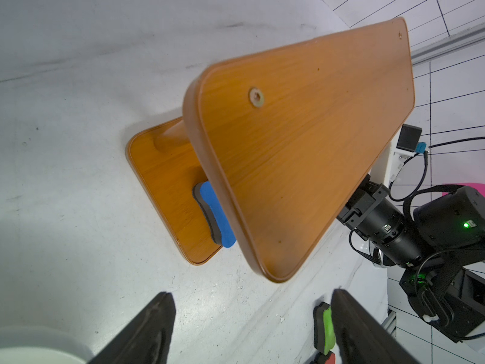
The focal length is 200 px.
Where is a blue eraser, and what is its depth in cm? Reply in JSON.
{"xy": [205, 196], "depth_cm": 19.9}
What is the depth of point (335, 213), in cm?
13.0
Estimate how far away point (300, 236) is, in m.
0.107
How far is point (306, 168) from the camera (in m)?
0.110
